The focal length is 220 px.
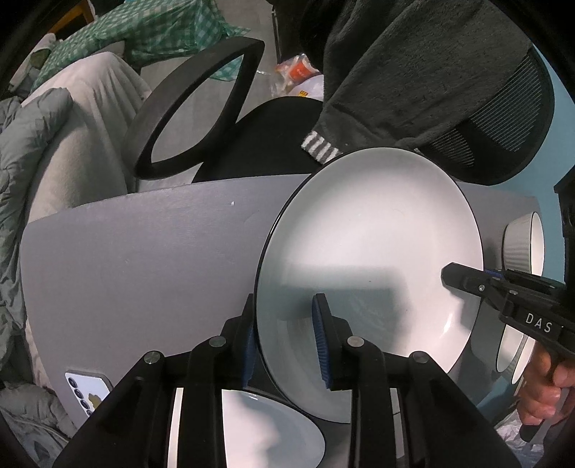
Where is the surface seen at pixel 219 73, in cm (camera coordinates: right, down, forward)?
(-32.1, -80.5, 78.6)

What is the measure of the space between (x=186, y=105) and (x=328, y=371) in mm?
1073

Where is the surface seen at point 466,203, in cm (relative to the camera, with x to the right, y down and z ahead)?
(13.5, -3.0, 12.3)

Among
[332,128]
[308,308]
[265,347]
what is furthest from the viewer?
[332,128]

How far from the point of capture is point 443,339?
130mm

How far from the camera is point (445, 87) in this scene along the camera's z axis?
0.681 ft

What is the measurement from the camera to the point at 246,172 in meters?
0.355

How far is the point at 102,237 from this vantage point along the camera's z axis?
0.124 meters

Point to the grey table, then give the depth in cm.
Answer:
[144,252], 13.1 cm

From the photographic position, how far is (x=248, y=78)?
0.305 m

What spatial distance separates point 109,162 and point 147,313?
27.21 inches

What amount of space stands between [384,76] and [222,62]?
245mm

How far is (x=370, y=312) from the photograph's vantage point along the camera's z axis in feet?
0.446

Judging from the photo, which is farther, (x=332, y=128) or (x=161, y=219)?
(x=332, y=128)

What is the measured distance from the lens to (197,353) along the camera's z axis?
0.224ft

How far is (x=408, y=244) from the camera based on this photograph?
141mm

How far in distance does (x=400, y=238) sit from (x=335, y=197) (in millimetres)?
61

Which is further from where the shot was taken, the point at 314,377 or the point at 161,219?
the point at 161,219
